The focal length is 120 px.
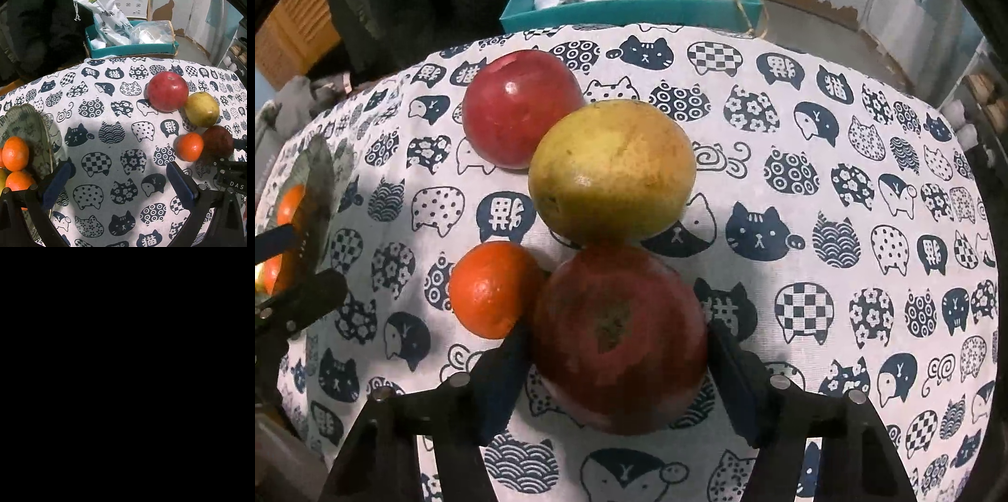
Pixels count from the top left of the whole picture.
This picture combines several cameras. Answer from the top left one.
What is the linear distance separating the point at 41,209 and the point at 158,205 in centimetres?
15.7

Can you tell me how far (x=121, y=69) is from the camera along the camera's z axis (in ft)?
0.760

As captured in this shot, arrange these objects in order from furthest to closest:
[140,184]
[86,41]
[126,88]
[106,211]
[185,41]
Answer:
1. [185,41]
2. [86,41]
3. [126,88]
4. [140,184]
5. [106,211]

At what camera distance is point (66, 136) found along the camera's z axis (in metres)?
0.161

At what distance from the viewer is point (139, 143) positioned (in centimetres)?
17.5

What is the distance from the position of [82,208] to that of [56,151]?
96mm

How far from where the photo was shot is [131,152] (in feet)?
0.549

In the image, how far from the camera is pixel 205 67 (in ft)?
0.842

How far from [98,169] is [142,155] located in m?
0.068

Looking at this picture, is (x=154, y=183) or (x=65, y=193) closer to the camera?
(x=65, y=193)

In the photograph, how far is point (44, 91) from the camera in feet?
0.663

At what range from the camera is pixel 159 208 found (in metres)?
0.134

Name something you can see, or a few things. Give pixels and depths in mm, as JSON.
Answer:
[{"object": "worktop", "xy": [99, 114], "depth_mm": 178}]

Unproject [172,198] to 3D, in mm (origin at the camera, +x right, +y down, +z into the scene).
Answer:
(78, 115, 142)

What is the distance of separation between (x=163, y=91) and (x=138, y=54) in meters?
0.280

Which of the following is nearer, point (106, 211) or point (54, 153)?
point (106, 211)

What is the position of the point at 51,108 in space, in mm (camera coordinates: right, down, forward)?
(-135, -31, 189)

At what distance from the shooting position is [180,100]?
17.0 cm
